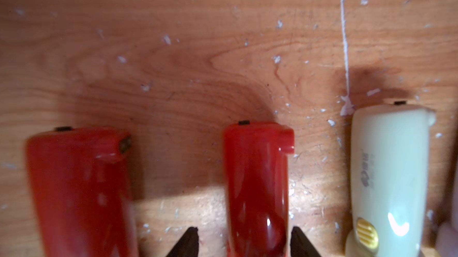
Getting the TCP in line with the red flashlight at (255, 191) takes 0 inches right and 1 inch up.
